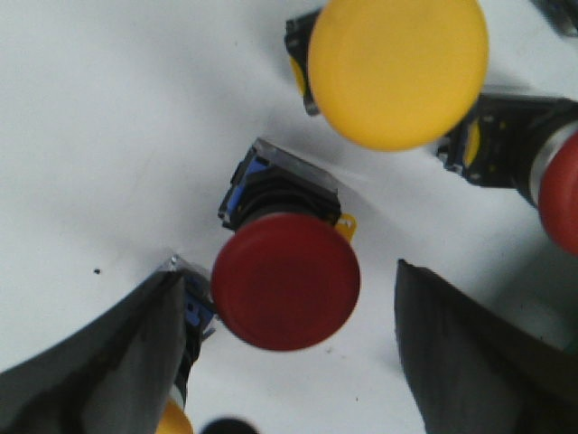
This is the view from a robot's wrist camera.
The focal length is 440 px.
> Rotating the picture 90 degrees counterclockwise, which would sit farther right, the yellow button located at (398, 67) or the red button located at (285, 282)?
the red button
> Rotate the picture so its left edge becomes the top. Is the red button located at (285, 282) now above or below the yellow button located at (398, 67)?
above
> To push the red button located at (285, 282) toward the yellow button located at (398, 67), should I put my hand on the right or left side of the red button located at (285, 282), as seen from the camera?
left
